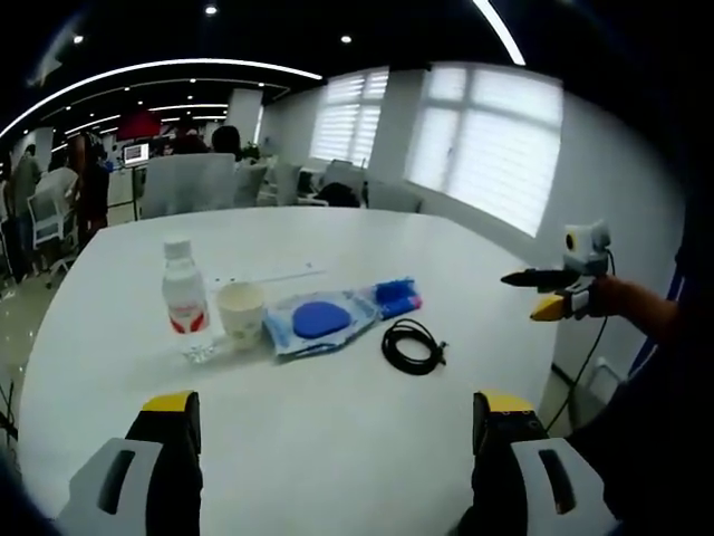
Seen from the camera, pixel <295, 475> lies at a depth of 189 mm.
Depth comparison of pixel <469, 276> and pixel <257, 189>: the farther is pixel <257, 189>.
Along the optical axis, pixel <466, 176> is offset behind pixel <288, 423> by 1916 mm.
Pixel <394, 402> has a depth from the camera of 299 mm.
The real-world distance between pixel <257, 189> and pixel <343, 449> is approximately 1926 mm.
